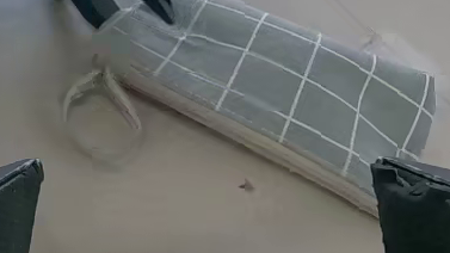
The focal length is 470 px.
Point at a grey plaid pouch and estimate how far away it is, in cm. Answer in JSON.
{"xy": [324, 106], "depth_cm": 29.3}
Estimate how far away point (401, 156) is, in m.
0.29
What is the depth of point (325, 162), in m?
0.27
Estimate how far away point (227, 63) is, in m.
0.30
